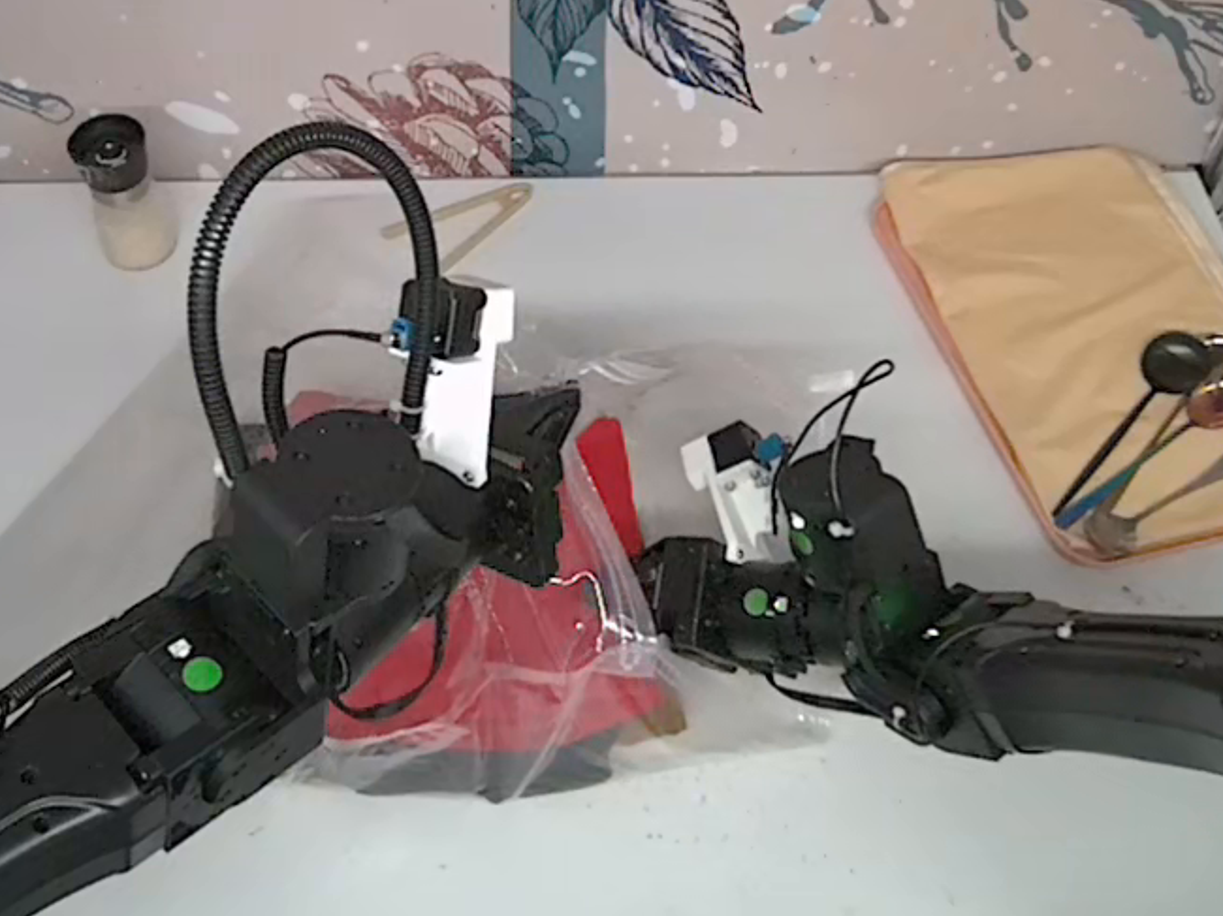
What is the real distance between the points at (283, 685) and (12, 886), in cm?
12.9
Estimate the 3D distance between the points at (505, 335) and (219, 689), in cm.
19.7
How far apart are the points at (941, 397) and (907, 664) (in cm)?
41.8
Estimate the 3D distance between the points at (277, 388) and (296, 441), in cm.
9.2
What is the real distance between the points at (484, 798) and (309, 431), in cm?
39.6
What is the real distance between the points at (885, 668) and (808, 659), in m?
0.076
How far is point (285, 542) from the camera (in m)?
0.506
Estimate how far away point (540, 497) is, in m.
0.616
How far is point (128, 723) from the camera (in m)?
0.534
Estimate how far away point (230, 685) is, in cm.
53.3
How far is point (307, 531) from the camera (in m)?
0.509
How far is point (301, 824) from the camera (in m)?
0.878
